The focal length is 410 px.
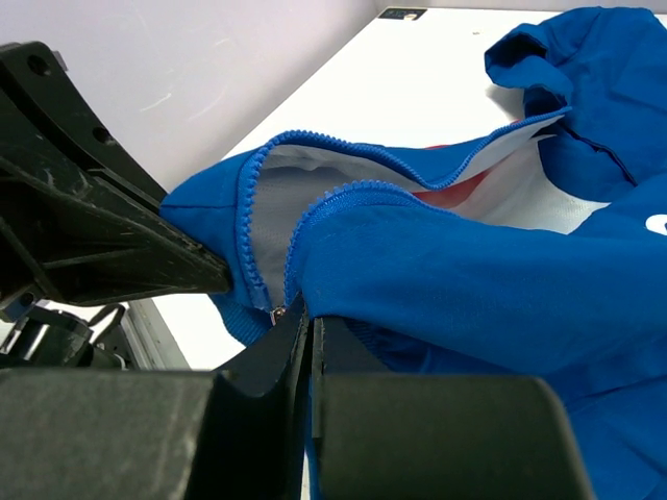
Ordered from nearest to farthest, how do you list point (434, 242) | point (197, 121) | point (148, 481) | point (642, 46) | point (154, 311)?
point (148, 481) → point (434, 242) → point (642, 46) → point (154, 311) → point (197, 121)

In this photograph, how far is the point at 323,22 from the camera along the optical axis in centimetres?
81.1

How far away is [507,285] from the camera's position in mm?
134

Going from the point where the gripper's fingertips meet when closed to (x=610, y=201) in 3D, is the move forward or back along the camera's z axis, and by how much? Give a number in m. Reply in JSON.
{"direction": "forward", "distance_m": 0.216}

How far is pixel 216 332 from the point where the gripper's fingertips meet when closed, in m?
0.392

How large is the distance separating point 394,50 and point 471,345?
2.307ft

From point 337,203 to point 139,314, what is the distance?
55.5 centimetres

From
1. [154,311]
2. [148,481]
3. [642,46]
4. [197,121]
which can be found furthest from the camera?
[197,121]

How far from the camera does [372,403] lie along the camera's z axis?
32 millimetres

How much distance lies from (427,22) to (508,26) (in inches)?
6.43

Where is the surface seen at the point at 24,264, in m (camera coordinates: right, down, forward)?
(-0.134, 0.003, 0.175)

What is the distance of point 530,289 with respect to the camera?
5.37 inches

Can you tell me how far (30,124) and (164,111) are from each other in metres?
0.619

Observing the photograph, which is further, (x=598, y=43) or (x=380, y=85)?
(x=380, y=85)

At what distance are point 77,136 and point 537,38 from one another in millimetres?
502

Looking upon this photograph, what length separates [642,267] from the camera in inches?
6.06

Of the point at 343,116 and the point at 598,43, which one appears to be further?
the point at 343,116

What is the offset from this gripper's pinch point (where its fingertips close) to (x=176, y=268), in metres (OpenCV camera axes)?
(-0.060, -0.011, 0.022)

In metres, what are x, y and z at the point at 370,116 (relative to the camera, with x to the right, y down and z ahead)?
(0.057, -0.216, 0.629)

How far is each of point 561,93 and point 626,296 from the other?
35.4cm

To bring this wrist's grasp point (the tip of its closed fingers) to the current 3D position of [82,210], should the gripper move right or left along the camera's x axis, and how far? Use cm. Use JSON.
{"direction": "left", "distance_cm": 9.3}

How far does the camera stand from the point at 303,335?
100mm

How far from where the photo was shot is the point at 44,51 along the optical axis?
0.533 ft

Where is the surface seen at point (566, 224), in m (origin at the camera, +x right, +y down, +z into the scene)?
(0.214, -0.029, 0.373)

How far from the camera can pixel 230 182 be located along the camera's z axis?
15.7cm

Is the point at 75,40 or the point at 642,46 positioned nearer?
the point at 642,46

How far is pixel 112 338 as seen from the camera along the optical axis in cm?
58.7
